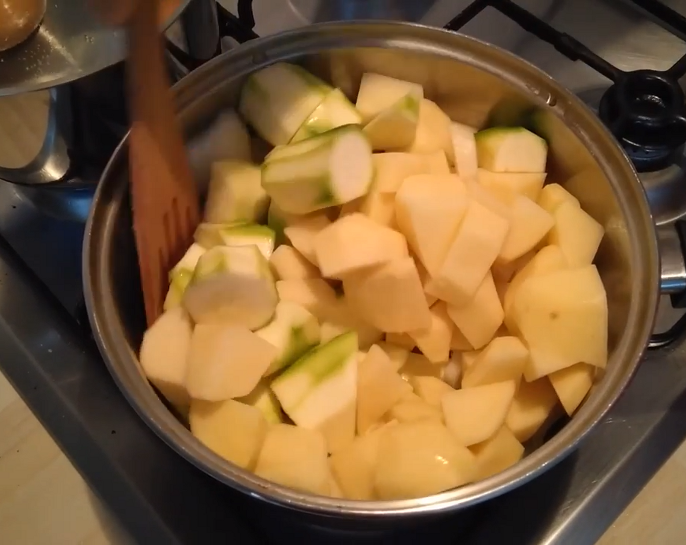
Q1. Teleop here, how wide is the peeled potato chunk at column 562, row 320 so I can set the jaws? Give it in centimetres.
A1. 4.4

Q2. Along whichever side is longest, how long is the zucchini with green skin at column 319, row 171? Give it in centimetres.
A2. 4.7

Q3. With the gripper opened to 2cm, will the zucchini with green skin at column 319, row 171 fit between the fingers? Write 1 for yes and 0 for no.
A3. 0

